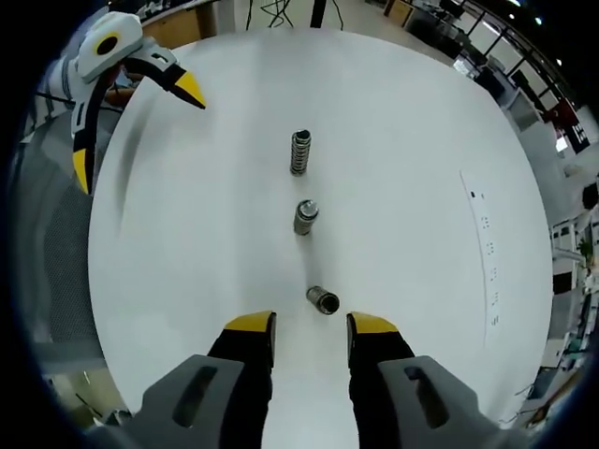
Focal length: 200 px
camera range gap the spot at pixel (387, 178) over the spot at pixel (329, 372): 2.1 inches
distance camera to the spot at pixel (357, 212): 7.8 inches
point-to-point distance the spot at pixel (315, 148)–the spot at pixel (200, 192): 5.3 inches
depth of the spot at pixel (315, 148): 8.2 inches
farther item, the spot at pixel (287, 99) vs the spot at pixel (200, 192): the spot at pixel (287, 99)
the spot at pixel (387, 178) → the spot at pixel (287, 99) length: 6.5 inches
